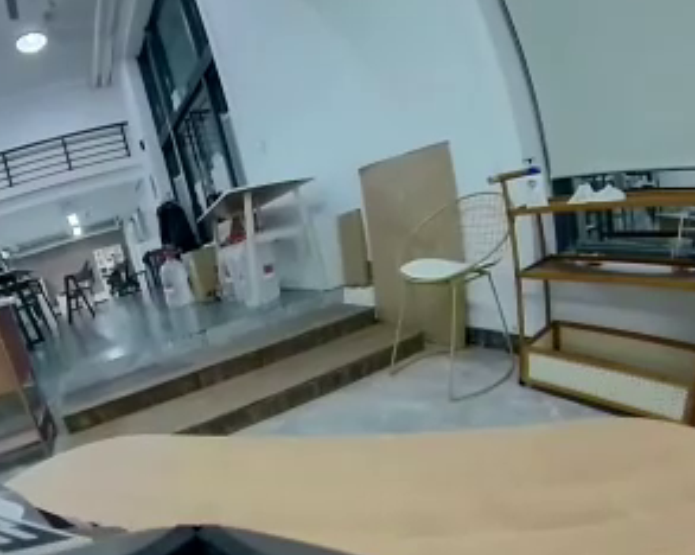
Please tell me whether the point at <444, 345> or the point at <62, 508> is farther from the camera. the point at <444, 345>
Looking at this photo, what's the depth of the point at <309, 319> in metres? approx. 2.25 m
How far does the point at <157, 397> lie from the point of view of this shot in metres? approx. 1.46 m
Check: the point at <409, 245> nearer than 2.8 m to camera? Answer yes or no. yes
